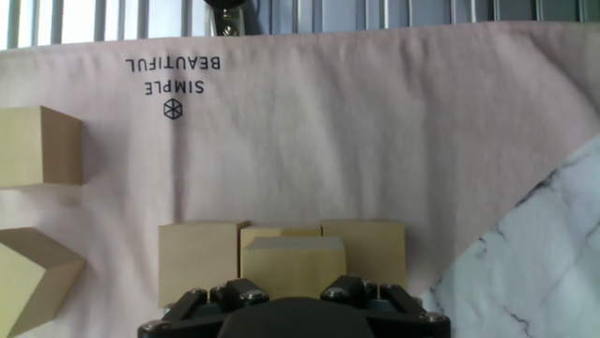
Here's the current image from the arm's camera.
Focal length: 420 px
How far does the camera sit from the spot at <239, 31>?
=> Around 14.9 in.
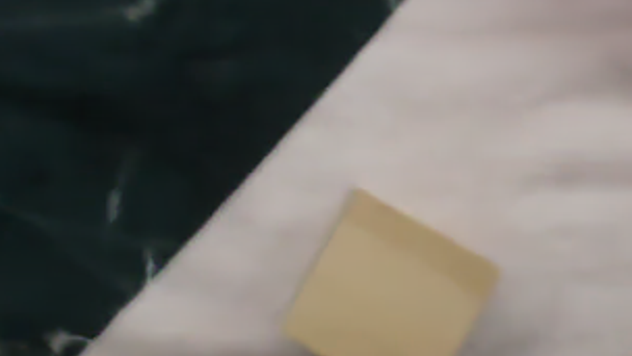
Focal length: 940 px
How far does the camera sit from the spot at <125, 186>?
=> Around 15.4 in.
